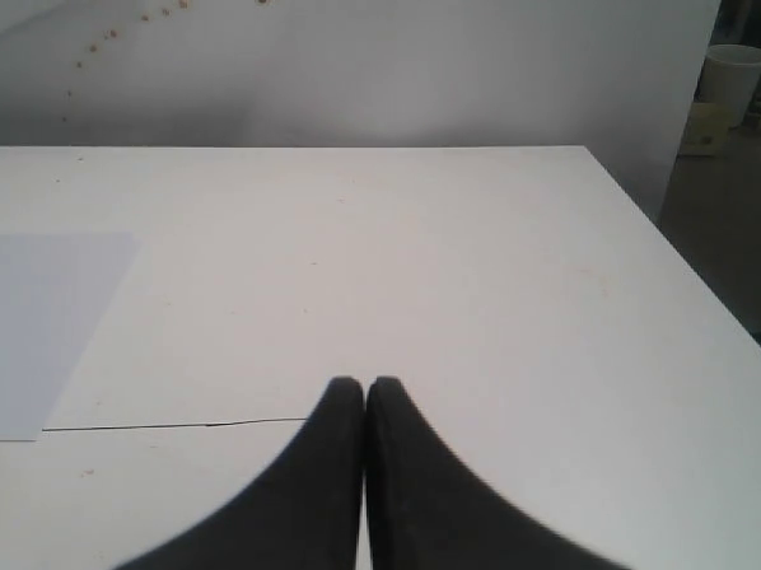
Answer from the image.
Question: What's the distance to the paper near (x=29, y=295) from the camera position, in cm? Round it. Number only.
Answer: 44

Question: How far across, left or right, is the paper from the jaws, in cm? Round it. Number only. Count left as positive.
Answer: 23

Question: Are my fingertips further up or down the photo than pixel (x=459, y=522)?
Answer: up

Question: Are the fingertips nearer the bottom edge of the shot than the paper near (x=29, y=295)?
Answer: yes

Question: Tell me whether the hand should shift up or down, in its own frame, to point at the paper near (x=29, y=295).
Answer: down

